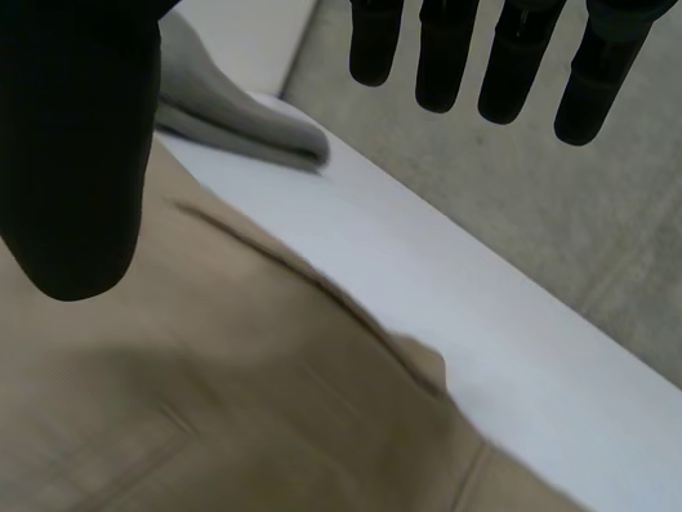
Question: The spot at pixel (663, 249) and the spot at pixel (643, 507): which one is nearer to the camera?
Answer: spot at pixel (643, 507)

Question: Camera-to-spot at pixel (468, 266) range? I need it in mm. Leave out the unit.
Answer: 490

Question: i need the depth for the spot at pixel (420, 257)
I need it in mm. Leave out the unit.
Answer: 449

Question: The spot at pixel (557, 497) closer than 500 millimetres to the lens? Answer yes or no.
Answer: yes

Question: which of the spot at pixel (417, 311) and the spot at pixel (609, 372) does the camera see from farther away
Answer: spot at pixel (609, 372)

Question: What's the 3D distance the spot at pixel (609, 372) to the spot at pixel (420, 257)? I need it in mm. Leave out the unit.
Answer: 185

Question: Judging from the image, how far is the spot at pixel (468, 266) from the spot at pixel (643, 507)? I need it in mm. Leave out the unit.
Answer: 258

